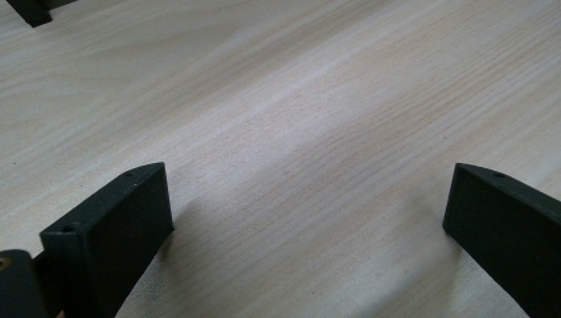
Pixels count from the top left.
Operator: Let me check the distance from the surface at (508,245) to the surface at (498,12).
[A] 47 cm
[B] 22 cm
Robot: B
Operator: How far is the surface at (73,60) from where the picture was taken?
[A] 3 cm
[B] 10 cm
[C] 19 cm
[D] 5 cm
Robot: C
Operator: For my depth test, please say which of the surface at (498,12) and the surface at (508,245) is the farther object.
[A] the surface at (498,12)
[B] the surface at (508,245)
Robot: A
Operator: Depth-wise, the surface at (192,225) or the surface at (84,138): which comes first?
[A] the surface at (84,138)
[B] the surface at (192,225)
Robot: B
